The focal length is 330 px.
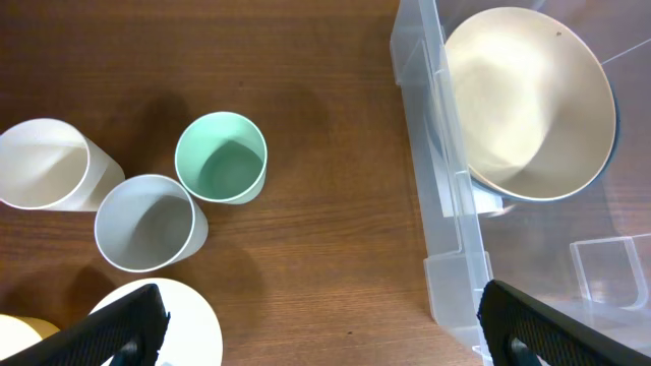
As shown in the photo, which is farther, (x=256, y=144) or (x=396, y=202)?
(x=396, y=202)

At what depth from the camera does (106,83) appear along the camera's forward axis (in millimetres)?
371

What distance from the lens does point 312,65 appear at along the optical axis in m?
0.395

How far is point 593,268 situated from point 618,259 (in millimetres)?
34

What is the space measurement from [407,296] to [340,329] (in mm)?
78

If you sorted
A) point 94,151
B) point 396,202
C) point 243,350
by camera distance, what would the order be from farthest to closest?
point 396,202 > point 243,350 > point 94,151

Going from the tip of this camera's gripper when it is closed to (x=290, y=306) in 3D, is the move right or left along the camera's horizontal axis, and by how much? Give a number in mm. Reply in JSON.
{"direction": "left", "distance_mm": 36}

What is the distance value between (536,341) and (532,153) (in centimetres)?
37.7

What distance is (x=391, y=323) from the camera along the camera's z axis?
0.337 metres

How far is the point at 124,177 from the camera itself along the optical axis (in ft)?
1.129

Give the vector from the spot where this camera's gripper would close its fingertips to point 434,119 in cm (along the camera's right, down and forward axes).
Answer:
(9.4, -9.0, 18.9)

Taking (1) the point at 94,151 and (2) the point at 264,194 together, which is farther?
(2) the point at 264,194

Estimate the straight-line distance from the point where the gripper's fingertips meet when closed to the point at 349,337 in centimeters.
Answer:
26.5

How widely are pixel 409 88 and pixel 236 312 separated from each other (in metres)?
0.299

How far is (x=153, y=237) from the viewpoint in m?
0.329

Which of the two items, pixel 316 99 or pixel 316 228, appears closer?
pixel 316 228

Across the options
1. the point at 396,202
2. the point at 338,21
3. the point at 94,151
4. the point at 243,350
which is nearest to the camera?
the point at 94,151

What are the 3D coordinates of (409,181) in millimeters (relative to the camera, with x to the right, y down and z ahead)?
(93, -3, 372)

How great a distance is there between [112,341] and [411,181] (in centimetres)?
33.4

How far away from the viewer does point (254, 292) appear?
13.12 inches

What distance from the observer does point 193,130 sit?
0.923 ft

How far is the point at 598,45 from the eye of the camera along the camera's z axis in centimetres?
40.2

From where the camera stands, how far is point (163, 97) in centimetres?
37.2

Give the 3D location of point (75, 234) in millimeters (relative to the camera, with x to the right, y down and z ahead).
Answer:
(-255, 51, 332)

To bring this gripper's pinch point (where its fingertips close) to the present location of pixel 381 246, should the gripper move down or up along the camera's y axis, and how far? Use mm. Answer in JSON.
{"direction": "down", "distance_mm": 33}

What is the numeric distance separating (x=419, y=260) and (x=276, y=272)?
15.2 cm

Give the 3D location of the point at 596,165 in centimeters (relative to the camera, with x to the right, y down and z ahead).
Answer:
(27.2, -1.9, 33.0)
